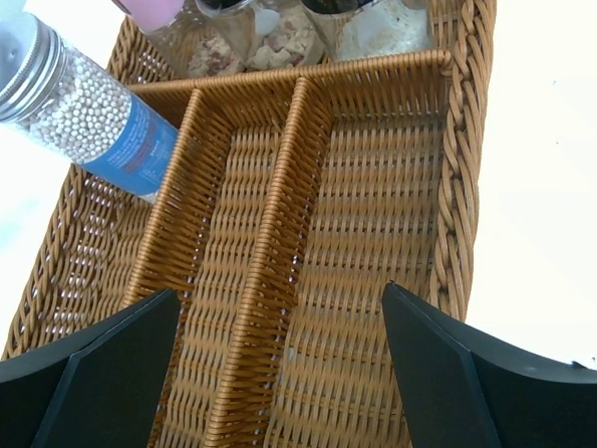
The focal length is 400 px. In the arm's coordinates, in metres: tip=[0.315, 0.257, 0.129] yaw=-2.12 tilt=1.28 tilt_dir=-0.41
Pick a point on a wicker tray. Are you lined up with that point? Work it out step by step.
Wicker tray: pixel (321, 183)
Spot straight below the gripper: (356, 333)
Error right in the picture ≈ -0.016 m
Error up in the picture ≈ 0.101 m
Picture right, in the arm's axes = (cos(yaw), sin(yaw)) = (cos(-2.12), sin(-2.12)) = (-0.522, -0.853)
Picture up, in the arm's axes = (-sin(yaw), cos(yaw)) = (0.853, -0.522)
Move = error right × picture right + error up × picture up = -0.016 × (-0.522, -0.853) + 0.101 × (0.853, -0.522) = (0.095, -0.039) m
Target = tip + move = (0.315, 0.257) + (0.095, -0.039) = (0.410, 0.218) m
Length of the move = √(0.095² + (-0.039)²) = 0.103 m
Lined up (within 0.02 m)? 0.103 ≥ 0.02, so no
